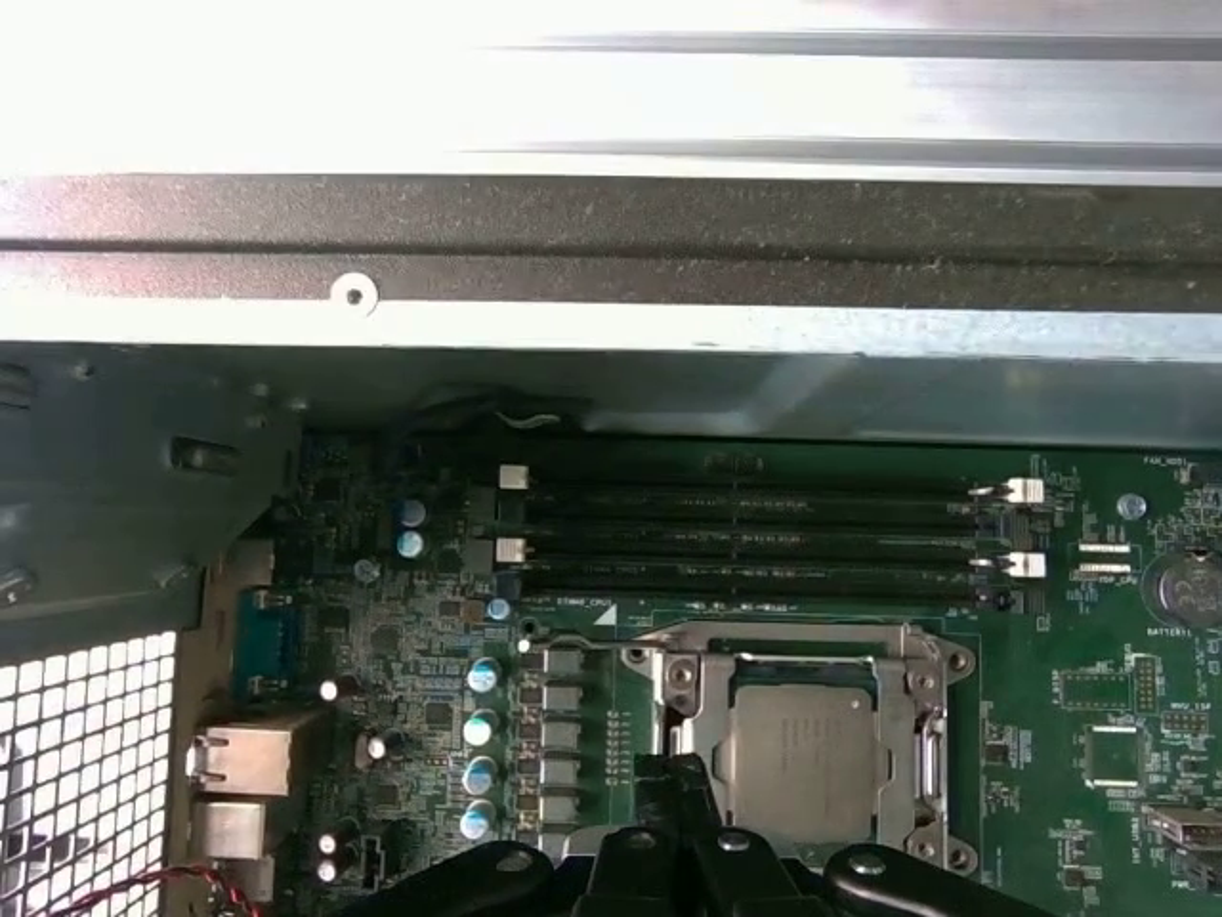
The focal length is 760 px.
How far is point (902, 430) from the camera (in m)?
0.20
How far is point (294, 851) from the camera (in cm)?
21.4
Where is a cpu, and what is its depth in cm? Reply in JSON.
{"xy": [802, 763], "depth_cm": 21.1}
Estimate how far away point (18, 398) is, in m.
0.10
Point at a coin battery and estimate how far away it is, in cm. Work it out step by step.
Location: (1188, 583)
Endpoints: (1180, 551), (1180, 625)
Size in the image = 625 − 551 = 74 px
Actual size ≈ 2.1 cm
Depth = focal length × actual size / size in the image = 760 × 2.1 / 74 = 21.6 cm
